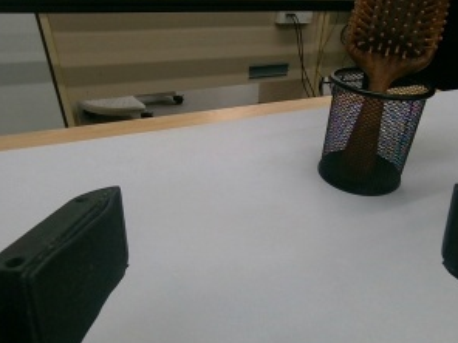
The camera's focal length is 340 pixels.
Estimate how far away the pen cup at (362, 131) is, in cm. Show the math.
Physical span: about 7.4 cm
Opposite edges: (327, 126), (411, 140)
Span in the image = sqrt((411 - 327)^2 + (140 - 126)^2) = 85 px
Depth = focal length * physical span / span in the image = 340 * 7.4 / 85 = 29.6 cm
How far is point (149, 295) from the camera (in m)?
0.21
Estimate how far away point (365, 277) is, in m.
0.23
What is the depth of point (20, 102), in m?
1.21
